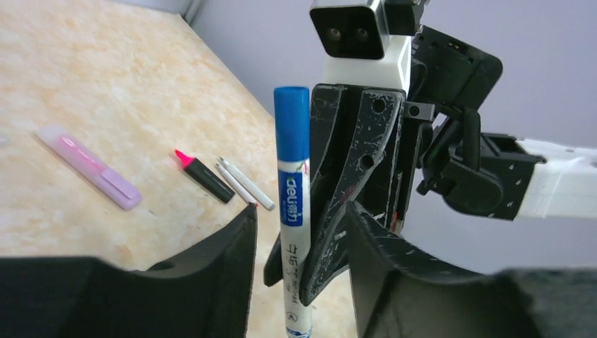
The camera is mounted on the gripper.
Prompt: Which object is physically larger, the blue cap or the pink highlighter? Return JSON.
Response: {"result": "pink highlighter"}

Prompt: The blue cap width? Use cm. Return JSON.
Response: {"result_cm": 1.4}

Prompt: What does the pink highlighter measure across? Use cm. Return JSON.
Response: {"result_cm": 2.3}

Prompt: Along the viewing direction, how far away is the white pen seen at 266,202? Use cm. Return JSON.
Response: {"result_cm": 46.6}

Prompt: Between the blue cap and the pink highlighter, which is further from where the shot was taken? Return JSON.
Response: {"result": "pink highlighter"}

